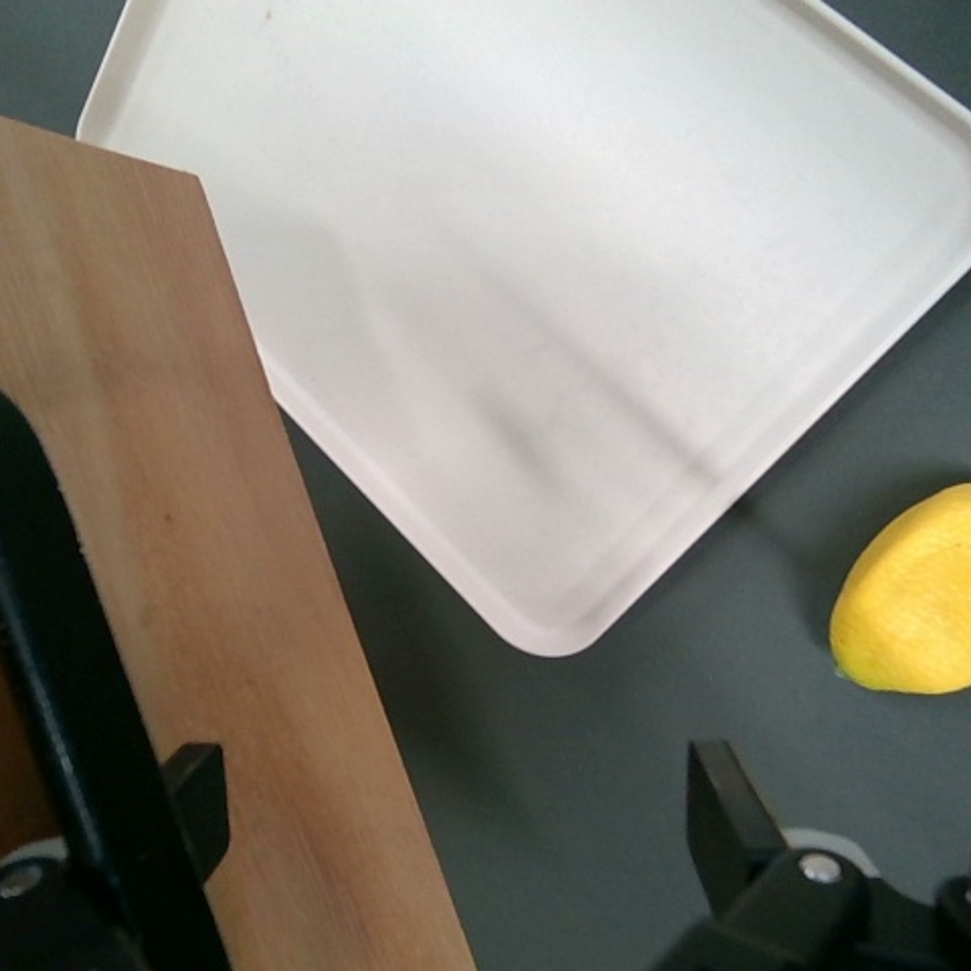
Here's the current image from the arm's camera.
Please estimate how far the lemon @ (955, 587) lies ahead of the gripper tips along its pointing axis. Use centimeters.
10.2 cm.
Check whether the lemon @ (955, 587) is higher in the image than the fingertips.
Yes.
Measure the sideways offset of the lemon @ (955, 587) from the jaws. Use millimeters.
159 mm right.
